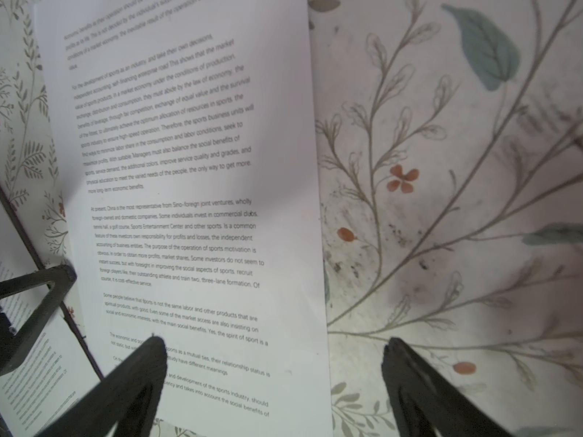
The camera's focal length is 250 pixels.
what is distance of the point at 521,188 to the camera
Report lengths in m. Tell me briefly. 0.094m or so.
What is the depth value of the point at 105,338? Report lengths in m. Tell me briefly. Depth: 0.190m.
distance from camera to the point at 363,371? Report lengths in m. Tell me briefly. Roughly 0.123m.
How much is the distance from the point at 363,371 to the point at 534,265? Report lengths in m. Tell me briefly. Somewhere around 0.081m.
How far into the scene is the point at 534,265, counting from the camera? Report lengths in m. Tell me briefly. It's roughly 0.096m from the lens.
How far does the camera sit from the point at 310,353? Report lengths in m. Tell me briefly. Roughly 0.131m.
